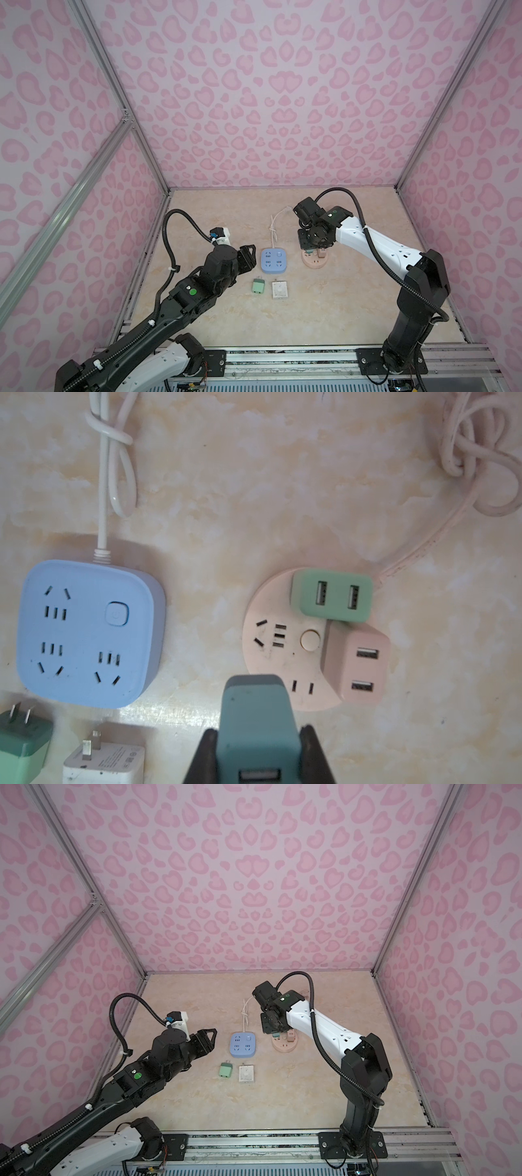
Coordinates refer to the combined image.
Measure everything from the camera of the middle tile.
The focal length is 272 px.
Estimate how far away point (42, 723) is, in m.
0.225
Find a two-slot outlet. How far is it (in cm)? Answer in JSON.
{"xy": [303, 687], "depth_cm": 20.1}
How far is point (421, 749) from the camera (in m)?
0.235
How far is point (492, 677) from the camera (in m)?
0.231
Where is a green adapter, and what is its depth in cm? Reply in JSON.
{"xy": [333, 597], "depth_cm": 15.1}
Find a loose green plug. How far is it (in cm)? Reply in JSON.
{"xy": [13, 752], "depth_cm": 20.6}
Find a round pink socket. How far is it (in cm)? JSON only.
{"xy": [267, 606], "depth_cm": 19.7}
